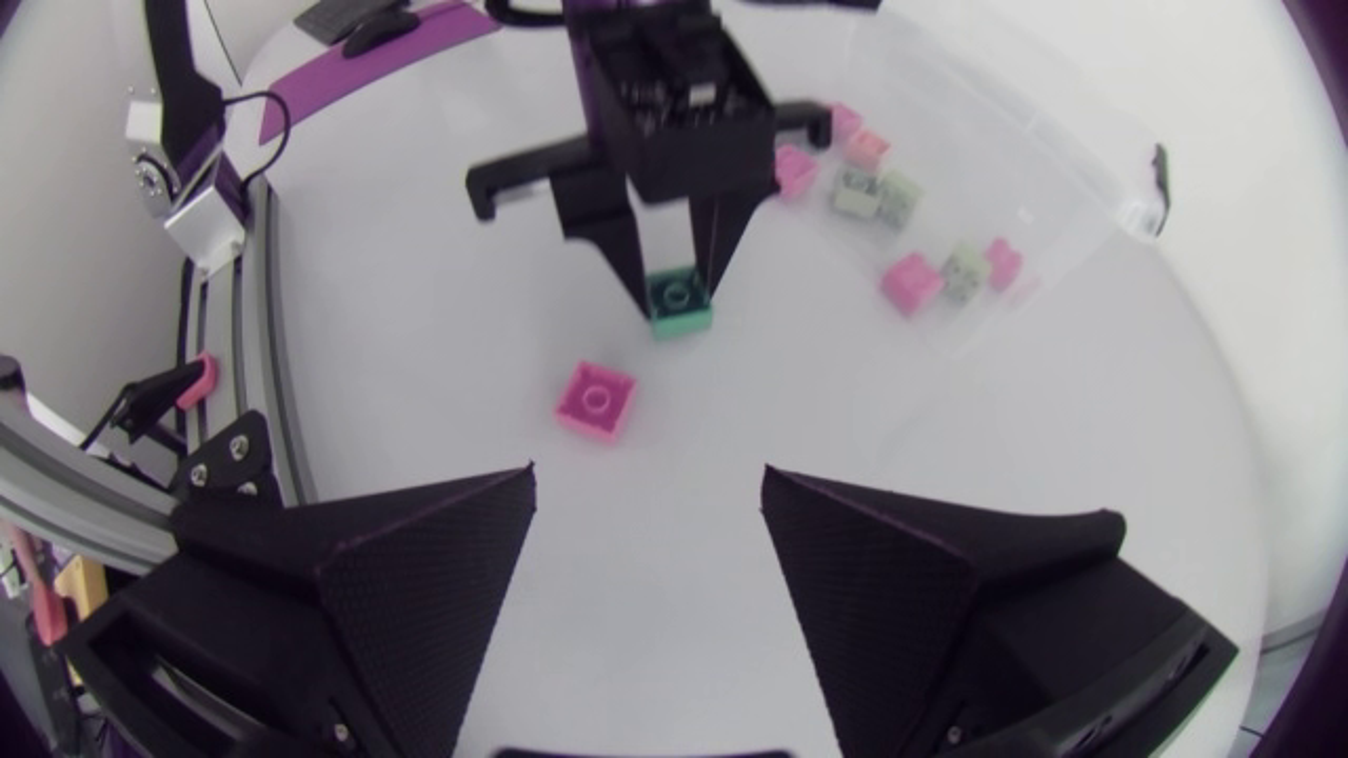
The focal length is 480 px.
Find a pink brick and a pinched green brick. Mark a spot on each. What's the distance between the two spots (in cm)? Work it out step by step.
Pink brick: pixel (597, 399), depth ≈ 23.8 cm
Pinched green brick: pixel (677, 293), depth ≈ 25.2 cm
Gap in the image plane ≈ 6.8 cm
Depth gap = 25.2 − 23.8 = 1.4 cm
Total distance = √(gap in the image plane² + depth gap²) = √(6.8² + 1.4²) = 6.9 cm
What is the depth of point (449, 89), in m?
0.419
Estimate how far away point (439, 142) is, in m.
0.369
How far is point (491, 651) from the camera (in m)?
0.189
